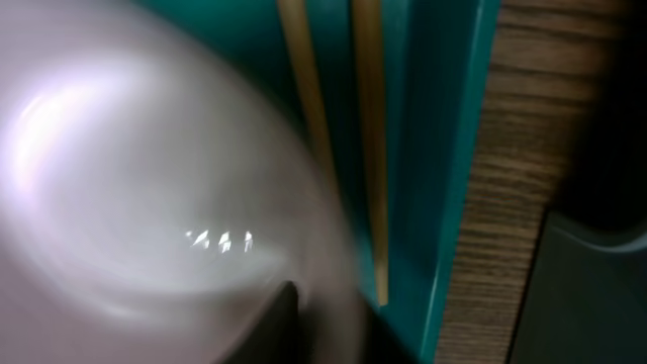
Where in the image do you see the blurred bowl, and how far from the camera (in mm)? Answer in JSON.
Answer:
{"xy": [132, 182], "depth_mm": 97}

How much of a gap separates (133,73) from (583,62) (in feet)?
0.401

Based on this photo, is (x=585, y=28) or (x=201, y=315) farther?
(x=201, y=315)

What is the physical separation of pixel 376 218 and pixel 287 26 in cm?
6.0

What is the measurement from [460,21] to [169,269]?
0.354ft

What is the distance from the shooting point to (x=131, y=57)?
0.284 ft

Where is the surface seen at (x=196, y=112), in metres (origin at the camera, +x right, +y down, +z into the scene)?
(-0.035, -0.019, 0.091)

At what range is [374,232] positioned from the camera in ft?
0.332

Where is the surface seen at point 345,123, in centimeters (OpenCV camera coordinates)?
(0.7, -1.6, 9.3)

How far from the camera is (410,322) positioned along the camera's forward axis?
107 millimetres

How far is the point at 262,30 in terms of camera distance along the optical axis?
8.5cm

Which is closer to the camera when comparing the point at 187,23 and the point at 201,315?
the point at 187,23

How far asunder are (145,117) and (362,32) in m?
0.064

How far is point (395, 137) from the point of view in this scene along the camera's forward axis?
93 millimetres

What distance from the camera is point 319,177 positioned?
0.098 meters

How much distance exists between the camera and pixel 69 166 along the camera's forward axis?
0.313ft

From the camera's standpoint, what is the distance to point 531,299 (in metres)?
0.116
